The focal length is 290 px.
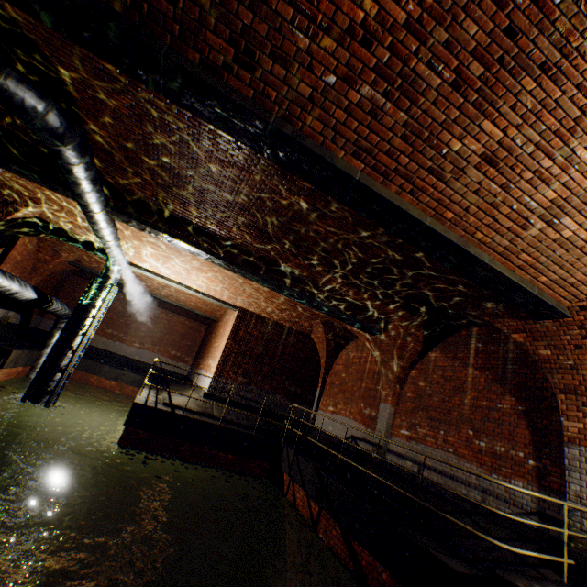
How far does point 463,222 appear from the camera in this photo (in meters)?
4.18

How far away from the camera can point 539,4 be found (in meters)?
2.24

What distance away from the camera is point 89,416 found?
16312mm

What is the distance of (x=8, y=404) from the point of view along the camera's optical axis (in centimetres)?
1271

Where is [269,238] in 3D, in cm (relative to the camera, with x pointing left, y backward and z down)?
(58, -696, -132)

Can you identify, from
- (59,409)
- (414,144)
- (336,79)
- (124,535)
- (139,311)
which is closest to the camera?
(336,79)

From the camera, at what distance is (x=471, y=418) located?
7.16 m

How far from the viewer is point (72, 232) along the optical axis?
1068 centimetres

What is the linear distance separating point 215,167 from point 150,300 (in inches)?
684

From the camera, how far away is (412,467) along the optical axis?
805 cm

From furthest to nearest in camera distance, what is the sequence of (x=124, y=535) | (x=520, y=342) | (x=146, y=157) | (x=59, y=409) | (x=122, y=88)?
(x=59, y=409) > (x=124, y=535) > (x=520, y=342) > (x=146, y=157) > (x=122, y=88)

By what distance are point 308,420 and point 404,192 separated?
11.8 metres

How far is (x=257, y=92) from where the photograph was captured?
10.8 ft

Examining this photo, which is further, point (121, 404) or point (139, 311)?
point (139, 311)

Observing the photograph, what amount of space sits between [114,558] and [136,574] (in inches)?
31.0

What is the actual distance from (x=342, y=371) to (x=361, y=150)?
1069 centimetres

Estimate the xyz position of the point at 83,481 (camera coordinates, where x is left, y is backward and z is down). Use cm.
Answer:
(946, -1325, 847)

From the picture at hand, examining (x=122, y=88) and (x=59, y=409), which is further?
(x=59, y=409)

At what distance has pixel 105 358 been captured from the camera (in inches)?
727

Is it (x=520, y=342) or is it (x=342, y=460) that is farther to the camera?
(x=342, y=460)

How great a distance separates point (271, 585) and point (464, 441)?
632cm

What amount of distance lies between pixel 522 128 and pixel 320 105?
6.94 feet

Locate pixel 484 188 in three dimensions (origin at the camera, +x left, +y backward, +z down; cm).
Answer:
(-240, -369, -132)
